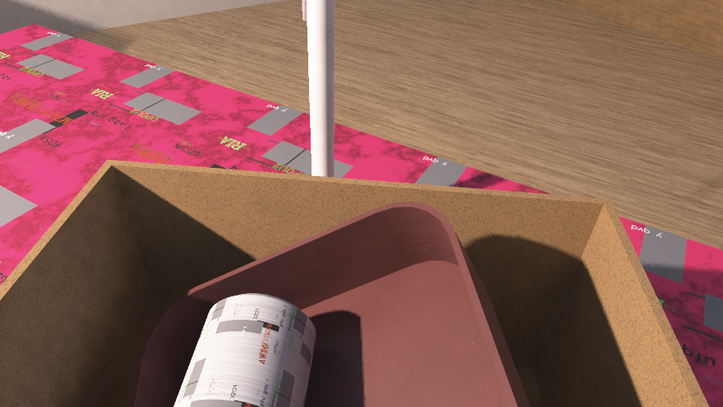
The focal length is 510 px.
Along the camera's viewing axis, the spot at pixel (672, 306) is 604 millimeters out.
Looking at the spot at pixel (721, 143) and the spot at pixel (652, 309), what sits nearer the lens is the spot at pixel (652, 309).
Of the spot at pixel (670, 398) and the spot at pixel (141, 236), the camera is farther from the spot at pixel (141, 236).
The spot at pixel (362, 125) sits 2416 millimeters from the camera.
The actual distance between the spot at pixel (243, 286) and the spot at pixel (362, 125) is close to 2069 millimeters.
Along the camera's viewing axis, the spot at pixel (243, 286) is 395 millimeters out.
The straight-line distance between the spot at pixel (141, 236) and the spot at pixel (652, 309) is 401 millimeters.
